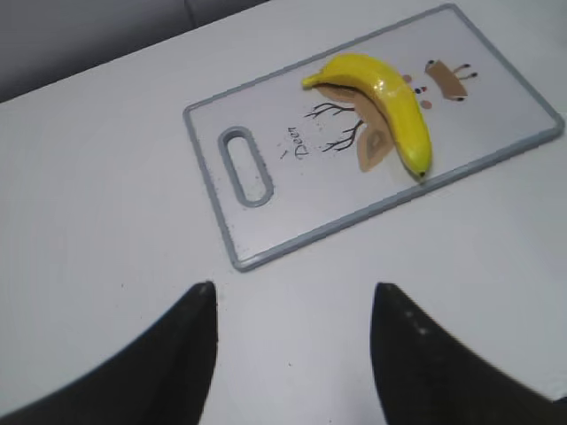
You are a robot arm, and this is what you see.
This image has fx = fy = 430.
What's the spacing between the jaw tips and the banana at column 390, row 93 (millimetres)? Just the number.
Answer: 378
